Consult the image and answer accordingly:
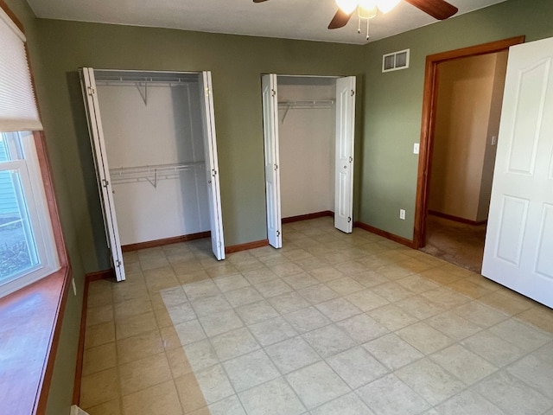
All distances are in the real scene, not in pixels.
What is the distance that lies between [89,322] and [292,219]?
314cm

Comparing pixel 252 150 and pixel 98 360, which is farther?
pixel 252 150

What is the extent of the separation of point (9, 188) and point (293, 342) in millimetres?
1993

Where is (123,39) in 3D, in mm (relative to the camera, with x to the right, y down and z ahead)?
(-1423, -1559, 3070)

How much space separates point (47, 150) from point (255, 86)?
220 centimetres

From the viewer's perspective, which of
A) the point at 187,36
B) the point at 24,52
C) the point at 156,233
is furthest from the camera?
the point at 156,233

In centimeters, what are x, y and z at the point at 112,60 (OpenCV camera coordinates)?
(-152, -137, 308)

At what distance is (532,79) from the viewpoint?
2.54m

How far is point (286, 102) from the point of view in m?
4.66

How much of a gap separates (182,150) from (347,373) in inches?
127

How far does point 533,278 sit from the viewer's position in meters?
2.72

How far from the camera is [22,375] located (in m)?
1.25

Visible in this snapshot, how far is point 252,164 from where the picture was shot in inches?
154

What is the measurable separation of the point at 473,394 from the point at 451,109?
13.2 feet

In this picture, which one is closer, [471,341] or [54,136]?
[471,341]

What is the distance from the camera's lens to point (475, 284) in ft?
10.1

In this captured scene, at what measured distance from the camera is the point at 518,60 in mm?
2621

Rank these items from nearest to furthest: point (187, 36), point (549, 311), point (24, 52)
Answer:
point (24, 52) → point (549, 311) → point (187, 36)

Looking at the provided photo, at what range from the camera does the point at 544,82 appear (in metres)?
2.47

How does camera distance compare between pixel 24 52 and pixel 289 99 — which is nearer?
pixel 24 52

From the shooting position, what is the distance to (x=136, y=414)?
1.80 m

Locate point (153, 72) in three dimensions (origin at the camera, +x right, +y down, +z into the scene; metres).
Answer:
(-1.22, -1.34, 3.27)

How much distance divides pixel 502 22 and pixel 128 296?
4056mm
